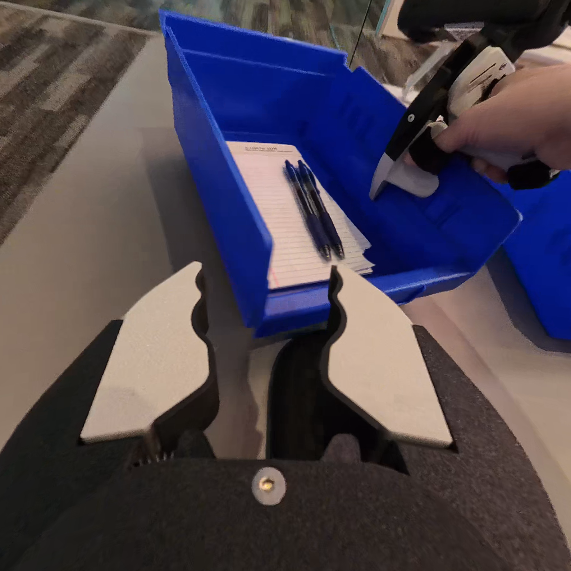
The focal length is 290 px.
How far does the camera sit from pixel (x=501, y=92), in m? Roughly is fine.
Approximately 0.21m.
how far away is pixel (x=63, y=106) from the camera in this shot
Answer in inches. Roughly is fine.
Around 59in.
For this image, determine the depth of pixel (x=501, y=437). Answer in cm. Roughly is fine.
6cm or so.
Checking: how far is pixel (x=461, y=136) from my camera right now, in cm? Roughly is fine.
That's 23cm.
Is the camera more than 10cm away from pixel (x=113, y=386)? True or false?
False.
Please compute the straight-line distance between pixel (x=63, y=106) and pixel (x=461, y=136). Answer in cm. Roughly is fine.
204cm or so.
